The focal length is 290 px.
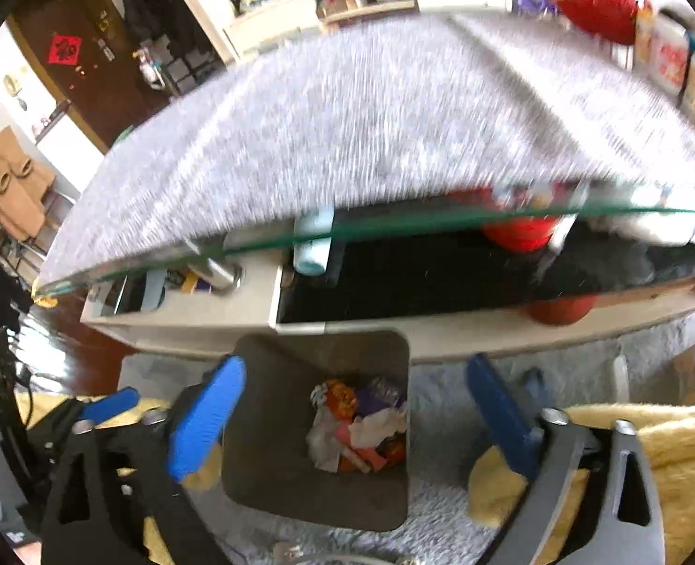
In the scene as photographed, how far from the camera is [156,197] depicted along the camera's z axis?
215 millimetres

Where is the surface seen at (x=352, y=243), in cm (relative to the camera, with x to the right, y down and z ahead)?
(0.6, -4.6, 34.4)

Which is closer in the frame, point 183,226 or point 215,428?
point 215,428

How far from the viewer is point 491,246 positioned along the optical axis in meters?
0.291

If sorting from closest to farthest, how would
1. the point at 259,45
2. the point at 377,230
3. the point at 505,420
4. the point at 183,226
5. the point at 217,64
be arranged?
the point at 505,420, the point at 377,230, the point at 183,226, the point at 259,45, the point at 217,64

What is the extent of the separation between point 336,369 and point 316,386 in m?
0.043

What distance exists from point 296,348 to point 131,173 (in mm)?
330

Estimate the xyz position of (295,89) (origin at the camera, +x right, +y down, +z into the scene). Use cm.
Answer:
(-5.1, -18.6, 23.2)

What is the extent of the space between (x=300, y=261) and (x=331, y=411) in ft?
0.798

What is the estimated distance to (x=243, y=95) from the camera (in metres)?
0.276

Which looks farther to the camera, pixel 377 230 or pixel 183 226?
pixel 183 226

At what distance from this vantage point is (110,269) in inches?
7.84

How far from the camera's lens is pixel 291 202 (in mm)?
148

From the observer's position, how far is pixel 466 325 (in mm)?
406

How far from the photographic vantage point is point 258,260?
14.32 inches

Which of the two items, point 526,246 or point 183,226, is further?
point 526,246

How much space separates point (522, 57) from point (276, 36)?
1.518 m

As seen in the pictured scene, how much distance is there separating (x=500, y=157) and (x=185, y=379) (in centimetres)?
70.9

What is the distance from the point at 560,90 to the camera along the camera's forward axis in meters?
0.137

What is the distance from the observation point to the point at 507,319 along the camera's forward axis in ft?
1.248

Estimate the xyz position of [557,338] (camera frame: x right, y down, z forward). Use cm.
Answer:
(31.8, 8.7, 34.9)

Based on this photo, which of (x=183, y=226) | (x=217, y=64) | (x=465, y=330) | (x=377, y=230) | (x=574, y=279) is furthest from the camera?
(x=217, y=64)

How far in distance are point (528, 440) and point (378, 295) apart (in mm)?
248
